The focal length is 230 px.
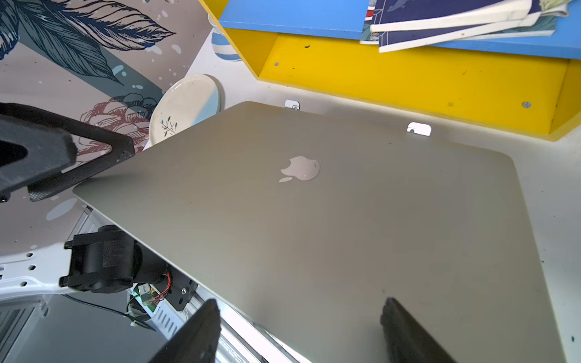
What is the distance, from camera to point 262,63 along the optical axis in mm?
500

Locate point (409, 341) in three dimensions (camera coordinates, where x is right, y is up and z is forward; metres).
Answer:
(0.036, -0.046, 0.068)

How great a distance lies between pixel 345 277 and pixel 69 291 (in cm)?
41.7

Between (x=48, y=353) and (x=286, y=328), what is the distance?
2.345 feet

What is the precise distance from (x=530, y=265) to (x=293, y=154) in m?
0.17

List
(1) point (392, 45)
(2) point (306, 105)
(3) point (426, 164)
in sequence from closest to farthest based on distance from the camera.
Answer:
(3) point (426, 164) < (1) point (392, 45) < (2) point (306, 105)

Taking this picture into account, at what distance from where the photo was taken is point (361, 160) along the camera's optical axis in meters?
0.20

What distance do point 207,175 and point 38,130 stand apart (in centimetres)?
9.7

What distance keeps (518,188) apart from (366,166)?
4.28 inches

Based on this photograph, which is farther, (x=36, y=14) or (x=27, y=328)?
(x=27, y=328)

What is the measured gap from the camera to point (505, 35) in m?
0.21

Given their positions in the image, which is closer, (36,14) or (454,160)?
(454,160)

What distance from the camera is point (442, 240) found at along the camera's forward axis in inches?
5.22

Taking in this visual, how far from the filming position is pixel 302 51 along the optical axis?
1.551ft

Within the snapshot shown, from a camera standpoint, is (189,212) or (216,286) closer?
(216,286)

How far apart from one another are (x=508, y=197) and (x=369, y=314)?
134mm

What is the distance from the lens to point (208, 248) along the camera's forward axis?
0.14 meters

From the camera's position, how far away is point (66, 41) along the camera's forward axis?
487 mm

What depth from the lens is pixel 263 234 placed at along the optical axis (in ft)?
0.47

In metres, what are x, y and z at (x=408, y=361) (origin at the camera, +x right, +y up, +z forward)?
(0.035, -0.050, 0.067)

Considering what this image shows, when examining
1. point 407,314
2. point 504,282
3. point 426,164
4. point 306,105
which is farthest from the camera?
point 306,105

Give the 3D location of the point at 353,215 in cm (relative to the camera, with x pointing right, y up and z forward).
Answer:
(4.3, -2.1, 15.1)

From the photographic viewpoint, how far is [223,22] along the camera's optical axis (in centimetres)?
38.8
